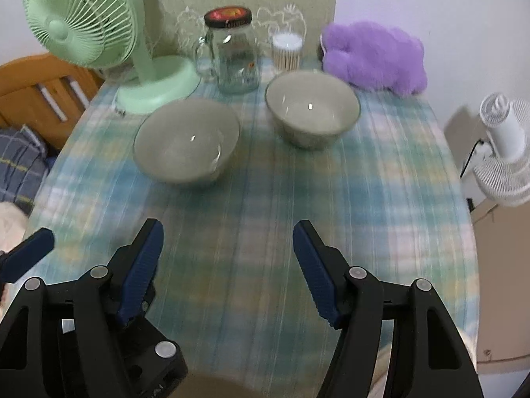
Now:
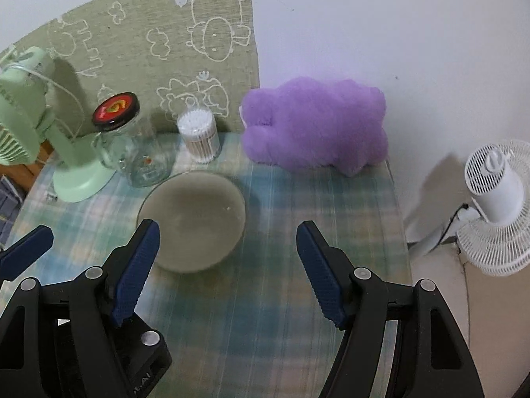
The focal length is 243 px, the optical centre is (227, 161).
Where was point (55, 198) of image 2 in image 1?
[122, 113]
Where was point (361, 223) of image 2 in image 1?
[418, 130]
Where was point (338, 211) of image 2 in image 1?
[401, 119]
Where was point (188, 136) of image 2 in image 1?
[285, 50]
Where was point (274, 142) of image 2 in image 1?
[351, 63]
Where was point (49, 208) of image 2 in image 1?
[115, 122]
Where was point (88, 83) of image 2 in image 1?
[170, 5]
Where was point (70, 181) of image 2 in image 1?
[144, 94]
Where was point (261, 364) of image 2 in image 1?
[380, 233]
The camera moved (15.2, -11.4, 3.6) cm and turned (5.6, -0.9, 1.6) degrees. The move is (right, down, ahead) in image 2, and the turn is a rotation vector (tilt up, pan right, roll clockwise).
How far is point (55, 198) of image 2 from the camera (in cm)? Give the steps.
In image 1: (122, 113)
Lens distortion: too large to triangulate
Depth ≈ 38.8 cm
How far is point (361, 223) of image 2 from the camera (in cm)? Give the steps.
In image 1: (418, 130)
Lens distortion: too large to triangulate
Depth ≈ 28.0 cm
